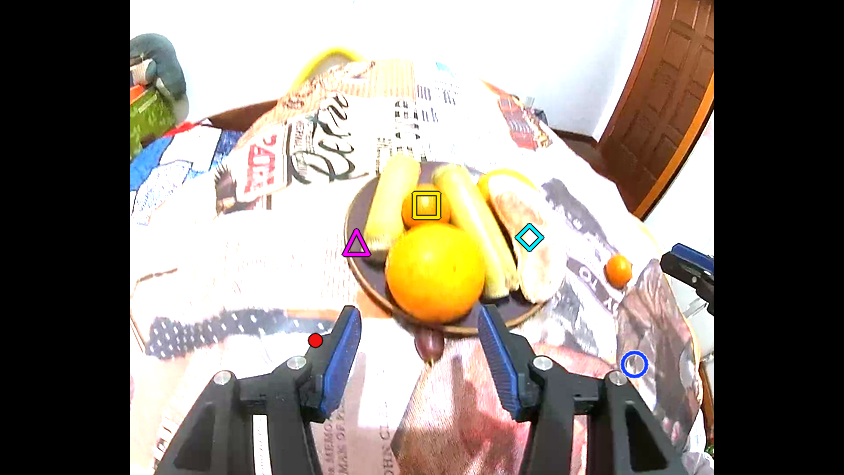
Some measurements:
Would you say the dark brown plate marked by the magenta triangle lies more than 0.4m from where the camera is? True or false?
false
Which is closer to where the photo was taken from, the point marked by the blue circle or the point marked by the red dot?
the point marked by the red dot
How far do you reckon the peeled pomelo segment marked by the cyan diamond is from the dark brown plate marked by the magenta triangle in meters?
0.136m
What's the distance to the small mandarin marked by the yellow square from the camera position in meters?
0.188m
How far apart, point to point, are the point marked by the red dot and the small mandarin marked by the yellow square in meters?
0.125m
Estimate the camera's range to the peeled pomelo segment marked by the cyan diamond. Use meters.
0.196m
